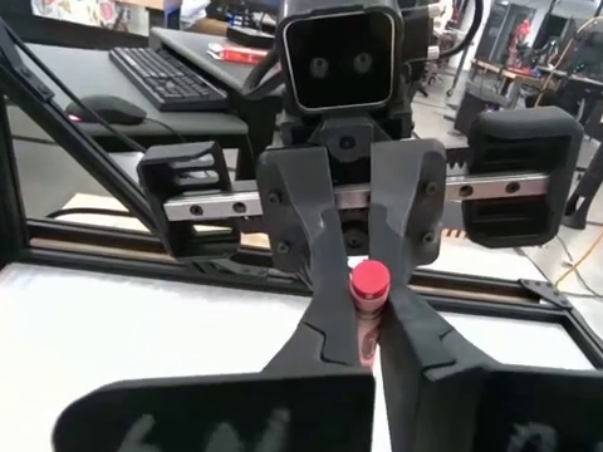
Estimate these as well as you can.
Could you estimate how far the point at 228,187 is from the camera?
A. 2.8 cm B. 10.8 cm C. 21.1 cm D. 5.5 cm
C.
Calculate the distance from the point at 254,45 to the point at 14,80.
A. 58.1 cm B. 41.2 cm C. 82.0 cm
C.
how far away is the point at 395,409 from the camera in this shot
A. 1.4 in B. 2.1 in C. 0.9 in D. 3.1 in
D.
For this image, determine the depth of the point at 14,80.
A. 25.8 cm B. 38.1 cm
B.
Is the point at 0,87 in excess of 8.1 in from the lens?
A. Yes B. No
A.
